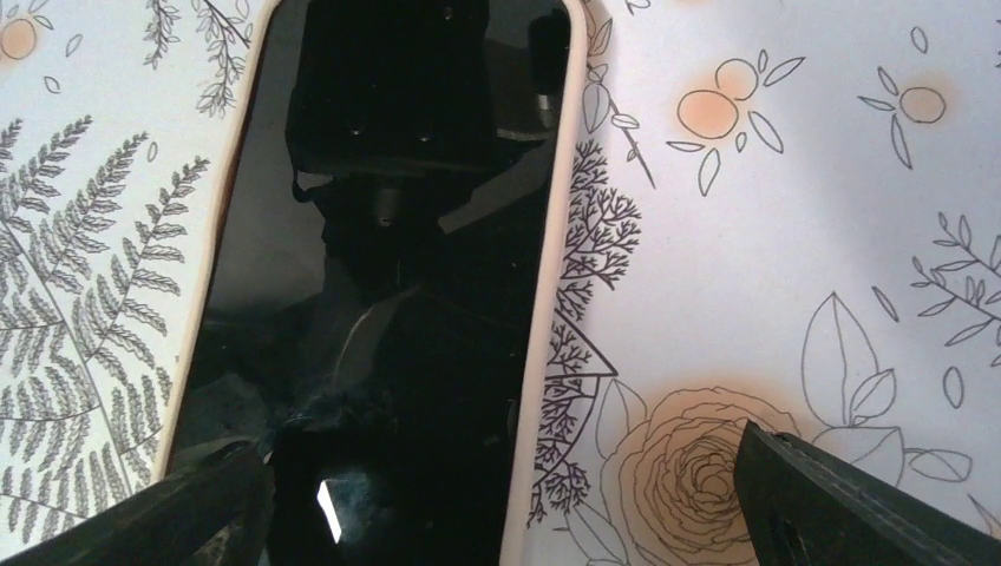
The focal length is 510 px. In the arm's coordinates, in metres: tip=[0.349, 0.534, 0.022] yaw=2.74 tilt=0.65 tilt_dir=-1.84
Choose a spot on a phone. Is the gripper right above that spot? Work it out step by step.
Phone: pixel (390, 354)
Spot straight below the gripper: (513, 466)
Error right in the picture ≈ -0.024 m
Error up in the picture ≈ 0.021 m
Picture right, in the arm's axes = (cos(yaw), sin(yaw)) = (cos(2.74), sin(2.74)) = (-0.920, 0.391)
Picture up, in the arm's axes = (-sin(yaw), cos(yaw)) = (-0.391, -0.920)
Move = error right · picture right + error up · picture up = -0.024 · (-0.920, 0.391) + 0.021 · (-0.391, -0.920) = (0.014, -0.029) m
Goal = tip + move = (0.349, 0.534) + (0.014, -0.029) = (0.363, 0.505) m
Length of the move = √(0.014² + (-0.029)²) = 0.032 m
Lined up (within 0.02 m)? 0.032 ≥ 0.02, so no
